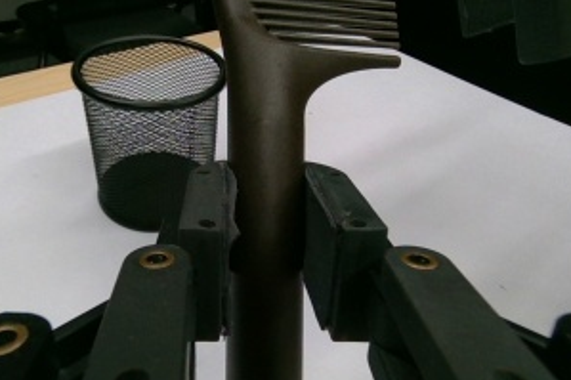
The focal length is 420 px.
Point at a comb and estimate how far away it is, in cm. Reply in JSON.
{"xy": [291, 12], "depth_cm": 9.4}
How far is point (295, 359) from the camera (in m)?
0.091
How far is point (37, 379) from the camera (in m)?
0.056
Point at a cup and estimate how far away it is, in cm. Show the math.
Pixel: (148, 79)
Edges: (148, 37), (148, 230)
Size in pixels = 230 - 37 = 193 px
Physical size ≈ 12.7 cm
Distance = focal length · physical size / size in pixels = 420 · 12.7 / 193 = 27.6 cm
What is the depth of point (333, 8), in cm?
9.8
